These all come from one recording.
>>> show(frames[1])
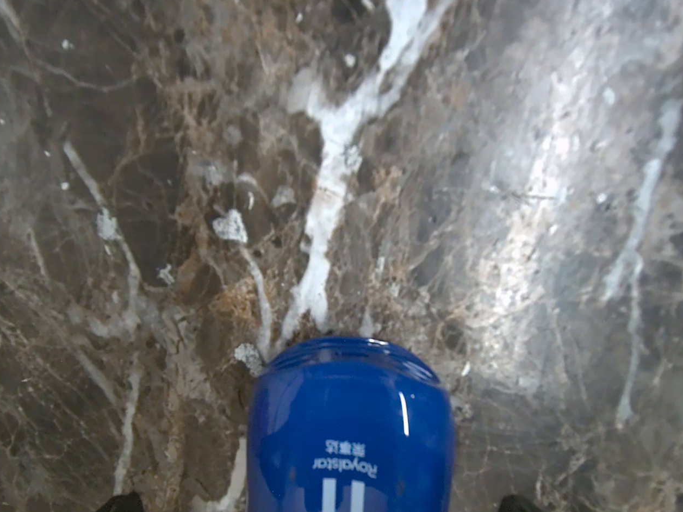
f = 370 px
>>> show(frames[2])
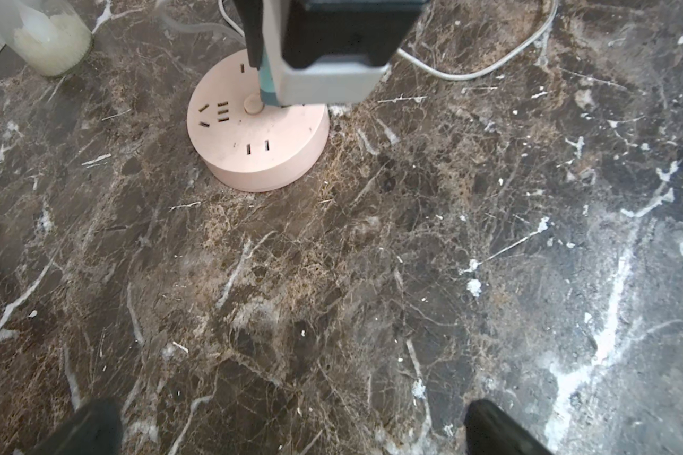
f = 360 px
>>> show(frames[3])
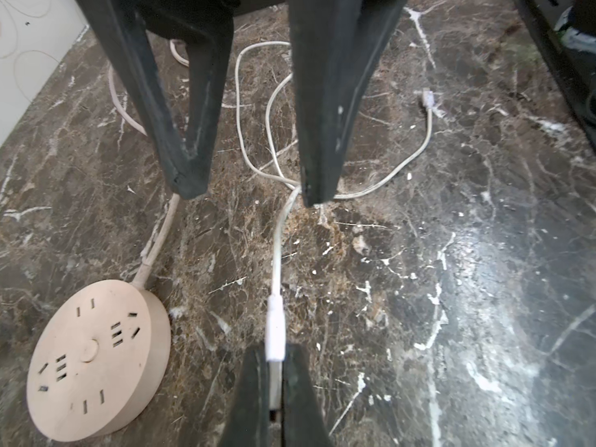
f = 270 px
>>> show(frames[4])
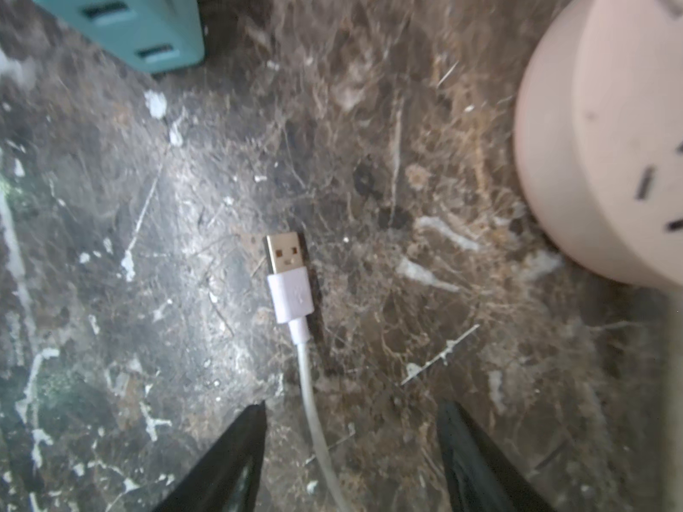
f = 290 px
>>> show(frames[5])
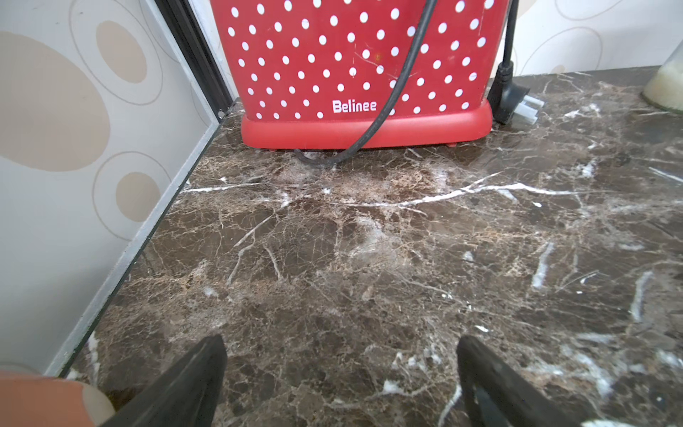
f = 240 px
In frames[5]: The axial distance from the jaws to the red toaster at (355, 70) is 0.181 metres.
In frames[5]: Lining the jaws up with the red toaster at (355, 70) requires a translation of 0.015 metres right and 0.097 metres up.
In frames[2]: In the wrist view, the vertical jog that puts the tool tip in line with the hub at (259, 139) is 0.021 metres up.
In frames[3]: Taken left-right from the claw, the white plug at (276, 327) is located 0.001 metres right.
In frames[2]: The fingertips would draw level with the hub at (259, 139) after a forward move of 0.173 metres.
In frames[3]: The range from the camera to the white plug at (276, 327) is 0.091 metres.
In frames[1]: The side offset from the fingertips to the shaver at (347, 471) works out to 0.007 metres right.
